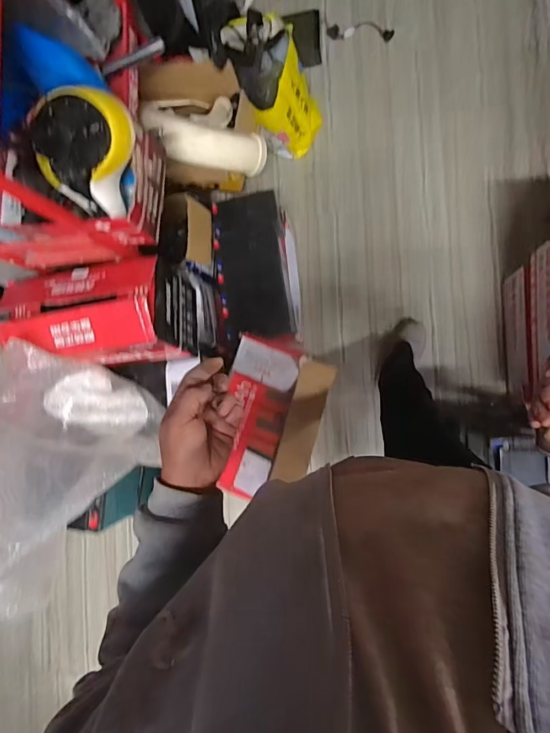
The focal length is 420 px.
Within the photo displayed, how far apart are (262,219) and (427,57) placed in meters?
0.845

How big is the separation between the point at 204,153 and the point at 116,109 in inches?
16.83

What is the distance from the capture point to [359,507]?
11.48 inches

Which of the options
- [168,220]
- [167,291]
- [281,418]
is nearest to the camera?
[167,291]

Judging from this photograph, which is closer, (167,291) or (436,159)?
(167,291)

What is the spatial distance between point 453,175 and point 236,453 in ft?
3.592

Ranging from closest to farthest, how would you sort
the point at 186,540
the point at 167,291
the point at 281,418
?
the point at 186,540 < the point at 167,291 < the point at 281,418

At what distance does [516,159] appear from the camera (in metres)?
1.298

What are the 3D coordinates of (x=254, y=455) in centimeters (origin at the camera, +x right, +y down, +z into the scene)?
(-5.1, 22.1, 103.4)

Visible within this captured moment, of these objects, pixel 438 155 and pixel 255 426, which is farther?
pixel 438 155

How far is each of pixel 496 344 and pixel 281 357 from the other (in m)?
0.711

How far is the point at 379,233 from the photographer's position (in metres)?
1.357

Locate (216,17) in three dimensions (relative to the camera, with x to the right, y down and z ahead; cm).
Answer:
(-18.4, -109.3, 130.7)

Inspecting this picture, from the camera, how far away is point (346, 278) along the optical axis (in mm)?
1364

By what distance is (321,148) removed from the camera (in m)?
1.385

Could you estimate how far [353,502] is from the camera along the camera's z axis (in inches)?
11.67

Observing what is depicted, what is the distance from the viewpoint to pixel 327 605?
0.750ft

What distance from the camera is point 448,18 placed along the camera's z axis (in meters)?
1.366

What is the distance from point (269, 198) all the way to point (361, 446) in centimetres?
80.3

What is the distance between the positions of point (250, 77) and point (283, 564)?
4.078 feet

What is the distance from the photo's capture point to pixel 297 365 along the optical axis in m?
1.012

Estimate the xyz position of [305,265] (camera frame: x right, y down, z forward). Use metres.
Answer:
(0.100, -0.332, 1.369)

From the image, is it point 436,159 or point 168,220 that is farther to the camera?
point 436,159
